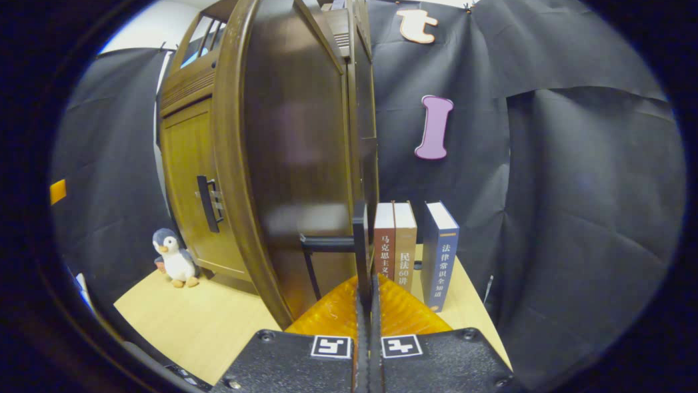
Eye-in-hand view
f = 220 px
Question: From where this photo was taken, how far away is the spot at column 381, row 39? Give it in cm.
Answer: 70.1

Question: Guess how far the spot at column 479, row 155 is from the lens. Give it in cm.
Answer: 81.3

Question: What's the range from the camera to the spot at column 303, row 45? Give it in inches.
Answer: 5.5

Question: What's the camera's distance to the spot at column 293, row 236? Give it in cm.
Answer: 13.6

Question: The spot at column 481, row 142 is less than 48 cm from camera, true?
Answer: No

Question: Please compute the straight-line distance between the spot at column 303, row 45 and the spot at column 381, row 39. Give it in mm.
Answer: 875

